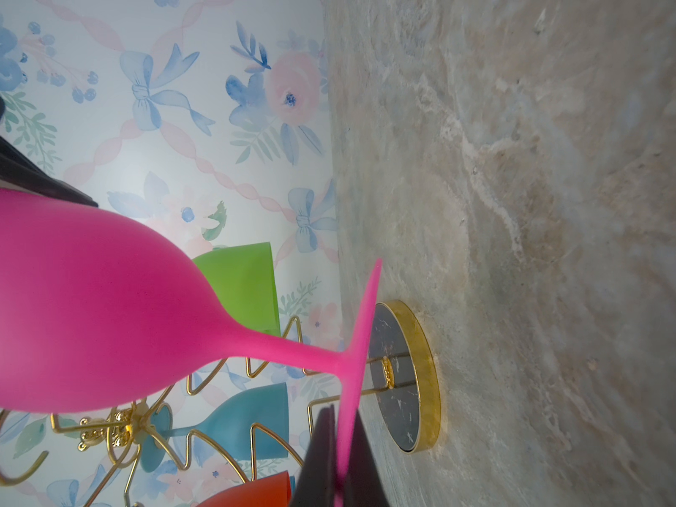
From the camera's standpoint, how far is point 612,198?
0.383 feet

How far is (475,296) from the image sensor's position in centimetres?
20.3

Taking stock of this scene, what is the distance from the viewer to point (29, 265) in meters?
0.088

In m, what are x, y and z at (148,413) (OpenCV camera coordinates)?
(-0.189, 0.150, 0.278)

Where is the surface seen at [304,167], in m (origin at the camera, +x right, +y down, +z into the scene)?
(-0.079, -0.185, 0.666)

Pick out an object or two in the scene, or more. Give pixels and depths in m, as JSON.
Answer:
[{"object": "pink bowl", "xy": [69, 307], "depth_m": 0.087}]

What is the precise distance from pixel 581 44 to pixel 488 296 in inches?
5.07

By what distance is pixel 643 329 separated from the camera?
0.109 m

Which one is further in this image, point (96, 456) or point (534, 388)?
point (96, 456)

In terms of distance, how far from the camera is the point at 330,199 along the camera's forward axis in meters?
0.683

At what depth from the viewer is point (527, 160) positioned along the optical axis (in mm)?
155

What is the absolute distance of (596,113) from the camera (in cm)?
12.1

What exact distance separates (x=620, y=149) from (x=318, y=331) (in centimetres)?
65.2

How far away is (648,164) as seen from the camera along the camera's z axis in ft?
0.346

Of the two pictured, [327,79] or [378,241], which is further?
[327,79]

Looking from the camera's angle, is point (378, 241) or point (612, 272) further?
point (378, 241)

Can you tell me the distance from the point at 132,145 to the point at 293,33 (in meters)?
0.412

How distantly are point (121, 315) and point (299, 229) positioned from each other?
0.590 m
